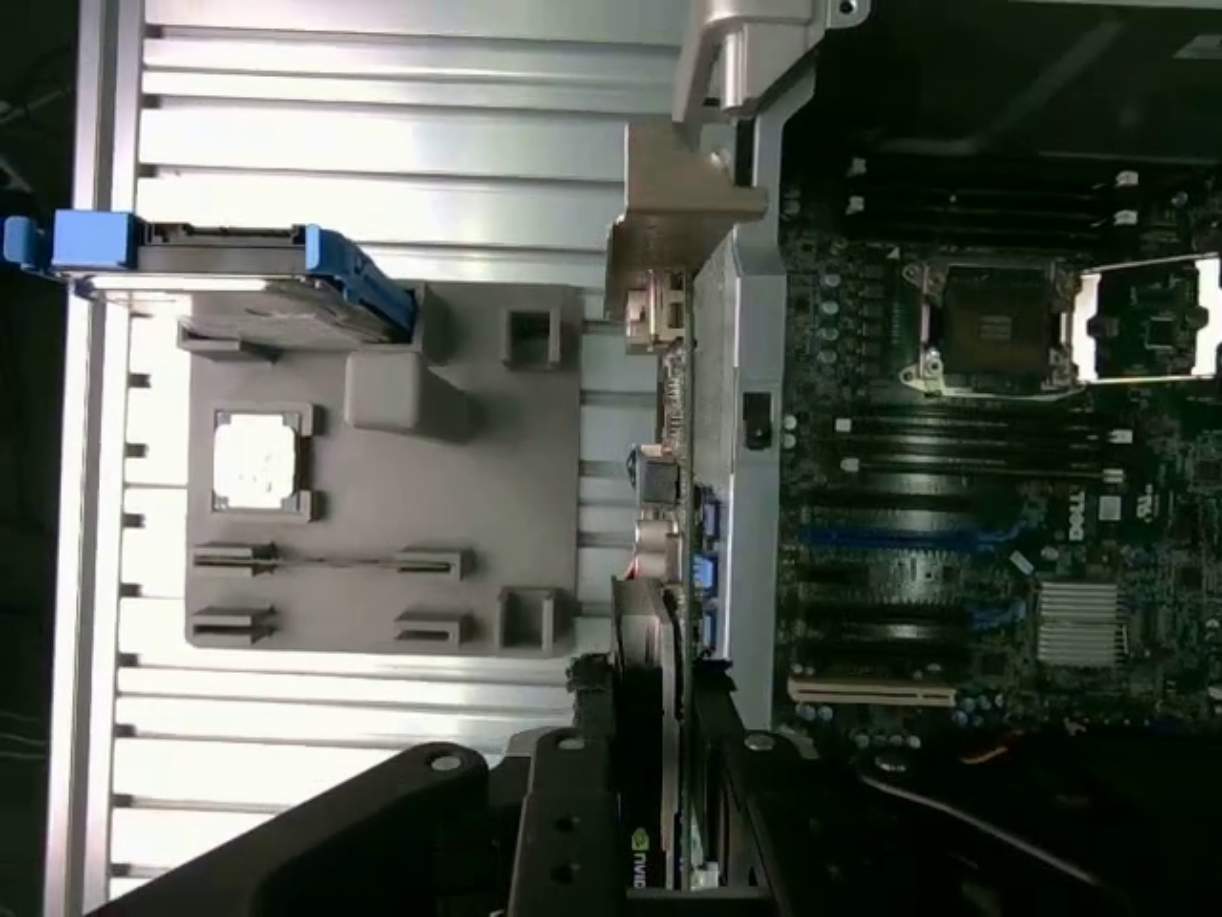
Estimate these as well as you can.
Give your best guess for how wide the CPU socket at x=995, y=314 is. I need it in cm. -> 8 cm.
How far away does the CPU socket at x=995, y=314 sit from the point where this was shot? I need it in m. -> 0.40 m.
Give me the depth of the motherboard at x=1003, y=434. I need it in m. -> 0.40 m.
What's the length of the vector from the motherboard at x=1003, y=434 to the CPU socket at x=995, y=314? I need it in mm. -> 65 mm.
